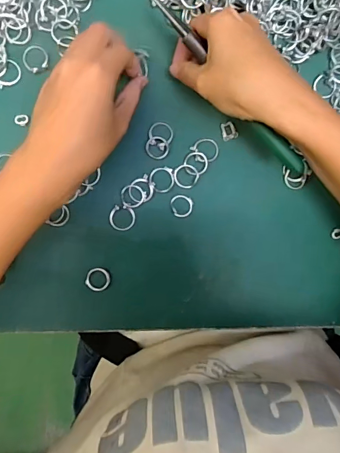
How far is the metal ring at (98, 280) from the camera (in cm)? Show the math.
Endpoints: (84, 280), (111, 280)
Physical span ≈ 2.3 cm
Apparent span = 111 − 84 = 27 px
Focal length ≈ 400 px
Distance = focal length × physical span / apparent span = 400 × 2.3 / 27 = 34.1 cm
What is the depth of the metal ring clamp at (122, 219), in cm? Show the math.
Endpoints: (108, 218), (136, 218)
Physical span ≈ 2.4 cm
Apparent span = 136 − 108 = 28 px
Distance = focal length × physical span / apparent span = 400 × 2.4 / 28 = 34.3 cm
